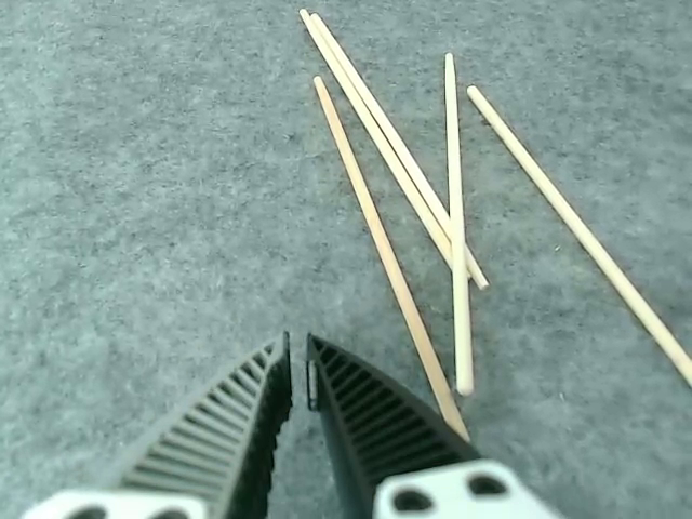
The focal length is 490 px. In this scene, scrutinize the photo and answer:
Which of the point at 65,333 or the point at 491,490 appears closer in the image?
the point at 491,490

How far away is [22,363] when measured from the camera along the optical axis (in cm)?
17.9

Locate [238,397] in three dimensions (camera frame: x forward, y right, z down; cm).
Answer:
(10.2, -2.2, 2.9)

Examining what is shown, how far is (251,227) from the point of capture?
0.213 meters

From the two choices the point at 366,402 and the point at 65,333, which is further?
the point at 65,333

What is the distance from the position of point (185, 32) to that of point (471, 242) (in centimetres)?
20.2

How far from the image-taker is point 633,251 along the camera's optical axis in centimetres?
21.2

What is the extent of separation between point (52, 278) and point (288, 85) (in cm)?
14.7

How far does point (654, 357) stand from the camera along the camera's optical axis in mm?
188

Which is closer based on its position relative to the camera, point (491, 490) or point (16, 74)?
point (491, 490)

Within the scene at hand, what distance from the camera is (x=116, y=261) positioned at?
0.202m

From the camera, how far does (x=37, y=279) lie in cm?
19.7

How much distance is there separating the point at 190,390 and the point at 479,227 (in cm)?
13.7

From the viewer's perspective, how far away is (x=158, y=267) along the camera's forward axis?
201 millimetres

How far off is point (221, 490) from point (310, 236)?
142 mm

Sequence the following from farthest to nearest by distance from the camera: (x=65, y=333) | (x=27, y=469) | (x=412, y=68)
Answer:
(x=412, y=68)
(x=65, y=333)
(x=27, y=469)

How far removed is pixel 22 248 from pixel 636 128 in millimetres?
295

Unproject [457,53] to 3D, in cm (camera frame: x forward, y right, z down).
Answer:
(27.8, 6.5, -11.8)

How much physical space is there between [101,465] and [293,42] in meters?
0.231

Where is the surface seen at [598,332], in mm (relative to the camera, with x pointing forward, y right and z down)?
(192, 100, 28)

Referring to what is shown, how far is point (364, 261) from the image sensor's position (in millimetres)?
206

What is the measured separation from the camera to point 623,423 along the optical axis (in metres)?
0.175

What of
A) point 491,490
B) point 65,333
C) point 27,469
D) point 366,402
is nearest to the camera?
point 491,490
